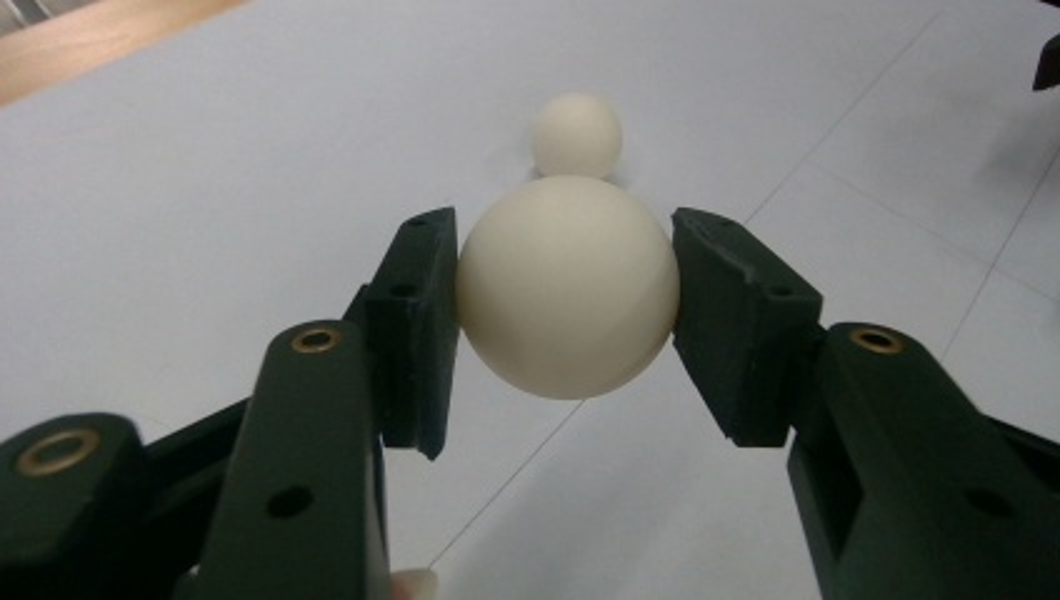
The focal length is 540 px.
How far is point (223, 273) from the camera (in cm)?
21.6
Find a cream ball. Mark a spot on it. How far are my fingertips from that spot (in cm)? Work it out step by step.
Where the fingertips would meet: at (553, 276), depth: about 10.8 cm
Cream ball: at (568, 288), depth: about 9.8 cm
Ahead = object depth - fingertip depth = 9.8 - 10.8 = -1.0 cm
Right of the fingertips: about 0.2 cm
Down from the fingertips: about 0.3 cm
Total distance = sqrt(ahead^2 + right^2 + down^2) = sqrt((-1.0)^2 + 0.2^2 + 0.3^2) = 1.1 cm
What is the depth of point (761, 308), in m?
0.080
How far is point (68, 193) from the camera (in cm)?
23.5
